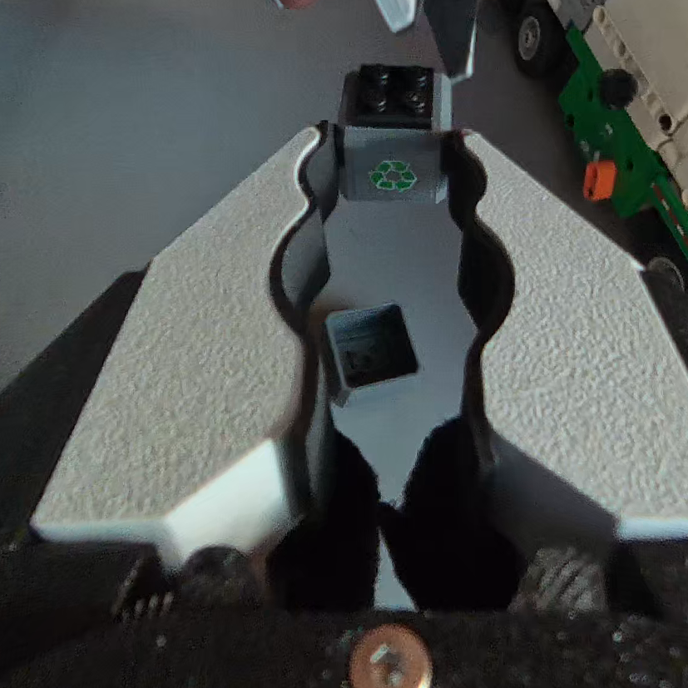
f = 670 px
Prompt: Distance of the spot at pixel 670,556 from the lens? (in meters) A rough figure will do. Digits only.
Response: 0.06

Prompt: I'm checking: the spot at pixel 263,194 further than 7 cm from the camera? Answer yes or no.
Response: yes

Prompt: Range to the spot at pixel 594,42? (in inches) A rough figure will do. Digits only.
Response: 9

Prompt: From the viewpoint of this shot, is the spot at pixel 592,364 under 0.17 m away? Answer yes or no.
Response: yes

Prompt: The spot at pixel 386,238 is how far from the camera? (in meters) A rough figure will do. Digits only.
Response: 0.23

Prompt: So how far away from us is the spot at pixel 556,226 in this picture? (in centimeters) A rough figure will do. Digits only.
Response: 10

